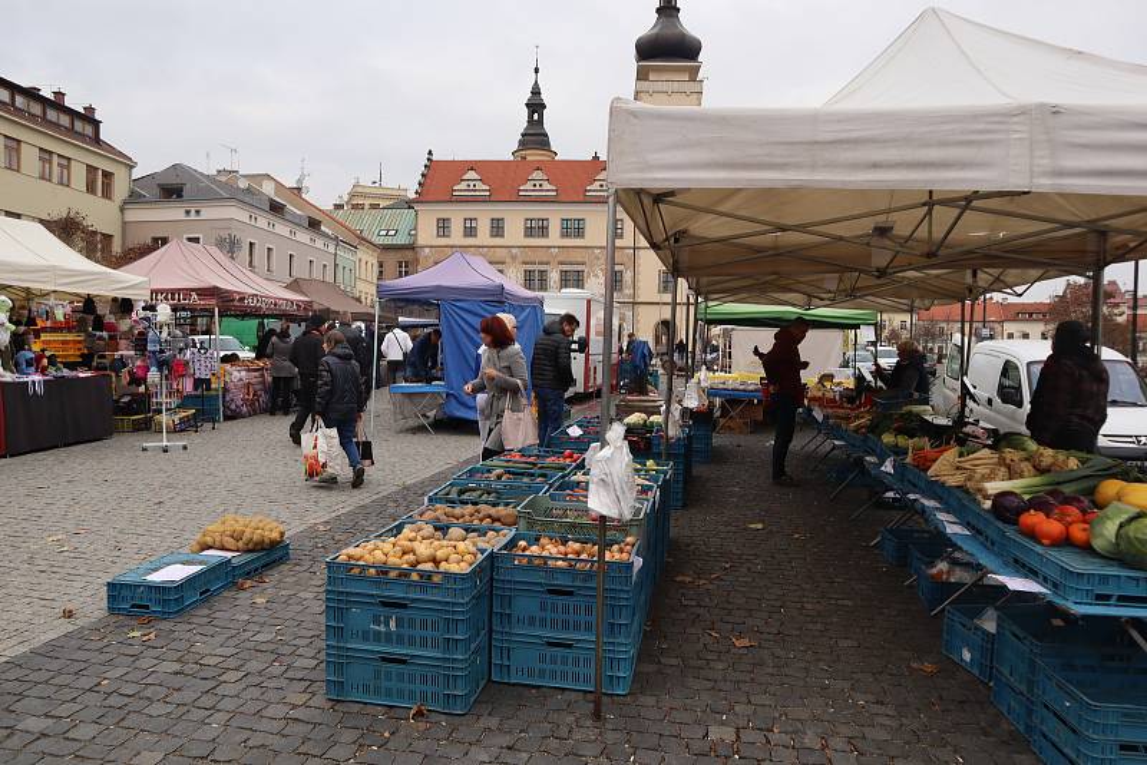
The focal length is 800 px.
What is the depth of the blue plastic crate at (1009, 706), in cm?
362.7
